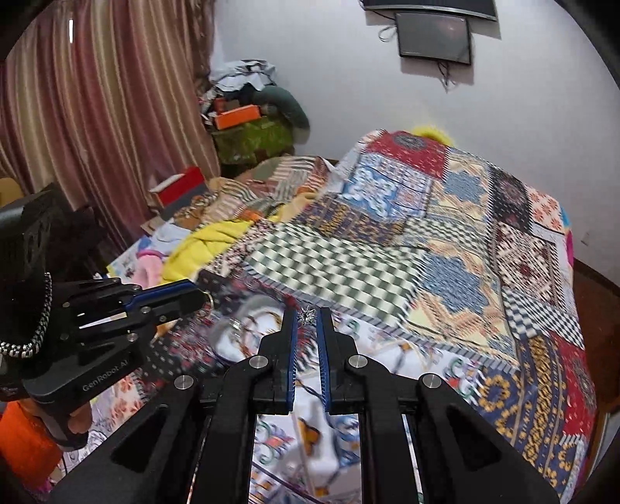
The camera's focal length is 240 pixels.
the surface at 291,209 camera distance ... 602 mm.
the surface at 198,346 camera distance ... 272 mm.
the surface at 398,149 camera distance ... 599 mm.
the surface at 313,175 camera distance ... 985 mm.
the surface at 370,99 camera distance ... 1178 mm.
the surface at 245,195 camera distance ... 896 mm.
